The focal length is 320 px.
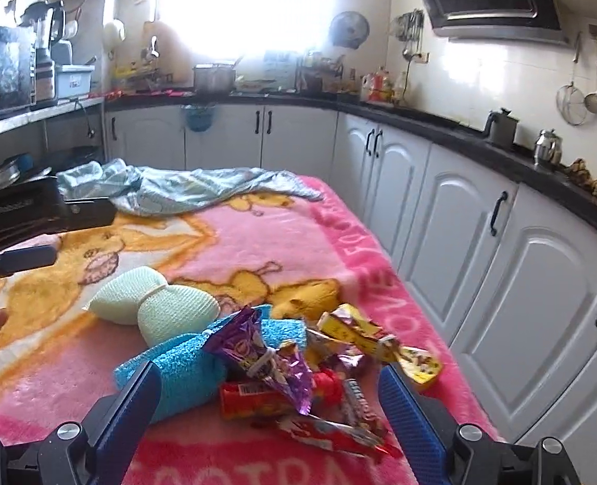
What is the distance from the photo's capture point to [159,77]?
5.677 feet

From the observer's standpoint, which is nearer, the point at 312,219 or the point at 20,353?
the point at 20,353

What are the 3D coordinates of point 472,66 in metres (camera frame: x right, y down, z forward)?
(0.941, -0.967, 1.332)

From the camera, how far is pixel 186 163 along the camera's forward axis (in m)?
1.61

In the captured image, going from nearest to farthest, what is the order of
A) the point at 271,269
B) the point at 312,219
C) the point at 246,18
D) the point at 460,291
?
1. the point at 271,269
2. the point at 312,219
3. the point at 460,291
4. the point at 246,18

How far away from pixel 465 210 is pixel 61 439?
3.316 ft

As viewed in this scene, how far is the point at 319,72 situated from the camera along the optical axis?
2008 mm

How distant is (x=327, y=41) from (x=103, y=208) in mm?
2315

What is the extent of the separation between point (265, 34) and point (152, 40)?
0.76 m

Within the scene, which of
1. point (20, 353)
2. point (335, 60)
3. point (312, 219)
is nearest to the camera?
point (20, 353)

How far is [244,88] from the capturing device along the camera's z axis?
6.071ft

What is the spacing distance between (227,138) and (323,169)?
1.896 ft

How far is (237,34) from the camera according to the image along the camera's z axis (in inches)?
69.94

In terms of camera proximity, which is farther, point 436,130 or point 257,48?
point 257,48

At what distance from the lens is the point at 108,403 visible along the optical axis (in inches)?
3.04

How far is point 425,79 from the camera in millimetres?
1737

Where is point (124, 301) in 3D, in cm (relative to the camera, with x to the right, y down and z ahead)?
(-16.7, 5.3, 27.1)

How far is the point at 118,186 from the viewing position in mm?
546

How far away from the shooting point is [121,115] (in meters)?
1.40

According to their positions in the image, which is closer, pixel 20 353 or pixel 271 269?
pixel 20 353

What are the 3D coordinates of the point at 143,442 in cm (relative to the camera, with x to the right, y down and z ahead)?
(-11.1, 14.3, 17.8)

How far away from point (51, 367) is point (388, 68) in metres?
2.50

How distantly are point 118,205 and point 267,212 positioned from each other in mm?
275
